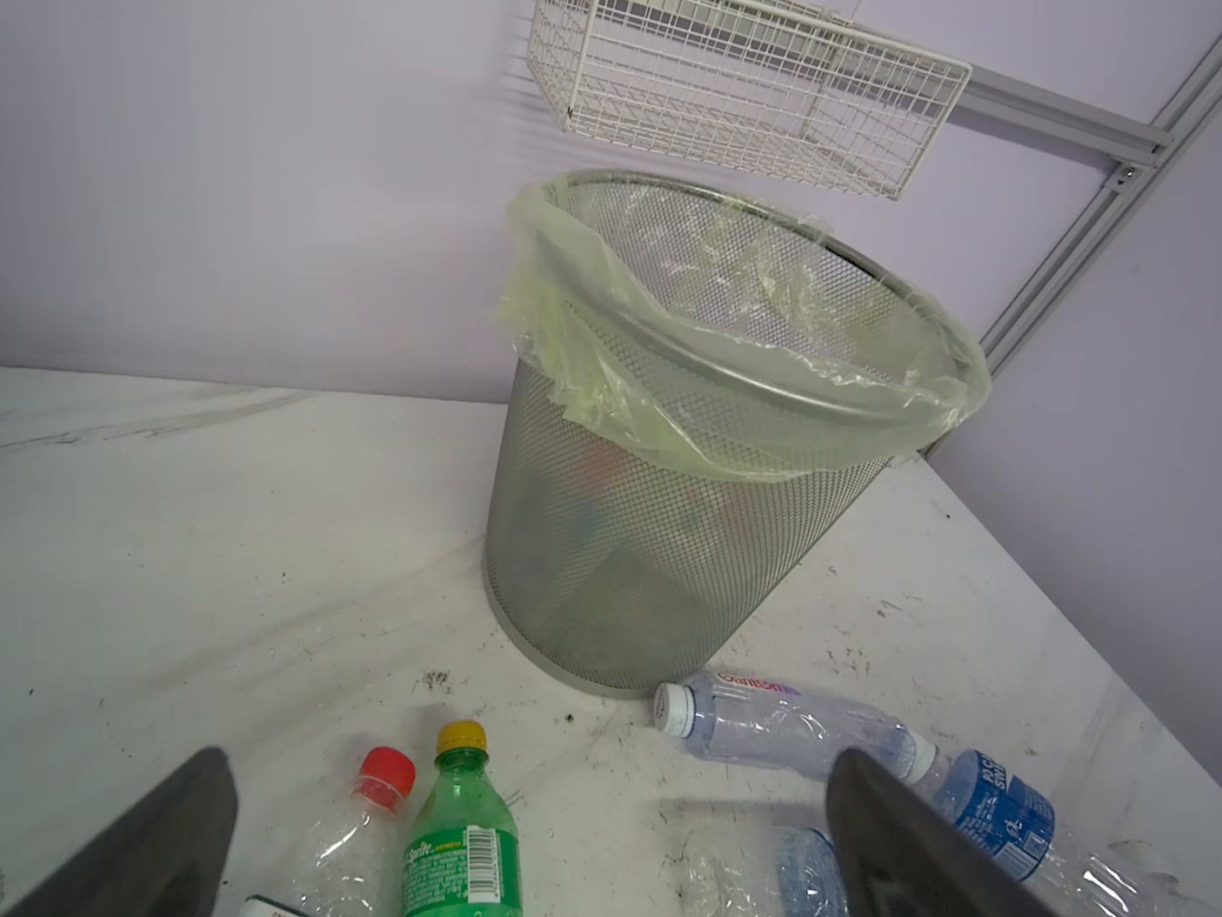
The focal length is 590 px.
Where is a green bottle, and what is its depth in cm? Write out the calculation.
Pixel: (461, 895)
Edge pixels: (406, 850), (516, 852)
Span in the image = sqrt((516 - 406)**2 + (852 - 850)**2) = 110 px
Real span ~ 5.7 cm
Depth = focal length * real span / span in the image = 590 * 5.7 / 110 = 30.6 cm
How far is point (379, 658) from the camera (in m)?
0.422
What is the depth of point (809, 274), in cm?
43.2
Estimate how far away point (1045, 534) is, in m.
0.735
